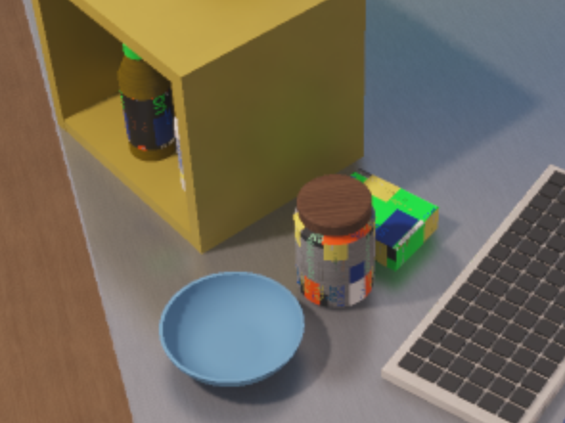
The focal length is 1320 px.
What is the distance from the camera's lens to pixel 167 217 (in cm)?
124.3

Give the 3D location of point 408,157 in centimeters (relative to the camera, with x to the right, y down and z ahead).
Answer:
(12.4, -5.2, 130.2)

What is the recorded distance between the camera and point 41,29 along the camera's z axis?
1.266m

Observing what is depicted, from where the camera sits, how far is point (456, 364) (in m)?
1.094

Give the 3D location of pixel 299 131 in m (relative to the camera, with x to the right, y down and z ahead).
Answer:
(0.016, -0.073, 1.215)

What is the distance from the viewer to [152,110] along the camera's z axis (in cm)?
124.5

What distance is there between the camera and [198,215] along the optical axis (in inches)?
46.60

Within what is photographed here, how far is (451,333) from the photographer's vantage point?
3.667ft

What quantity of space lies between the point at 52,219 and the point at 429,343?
1.319 metres

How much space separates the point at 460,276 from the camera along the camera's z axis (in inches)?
46.00

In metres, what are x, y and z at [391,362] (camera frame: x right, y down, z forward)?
(0.092, 0.127, 1.102)

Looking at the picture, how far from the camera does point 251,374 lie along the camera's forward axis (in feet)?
3.636

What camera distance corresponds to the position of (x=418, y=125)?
1.335m
